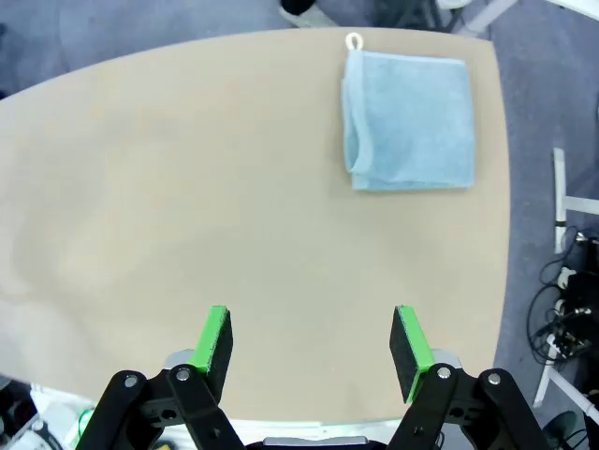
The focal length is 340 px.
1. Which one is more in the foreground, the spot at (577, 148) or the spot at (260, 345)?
the spot at (260, 345)
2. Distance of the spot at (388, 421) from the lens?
roughly 24.9 inches
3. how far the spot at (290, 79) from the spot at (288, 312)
roughly 12.6 inches
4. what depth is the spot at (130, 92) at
roughly 16.9 inches
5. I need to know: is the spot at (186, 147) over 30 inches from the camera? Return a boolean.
false
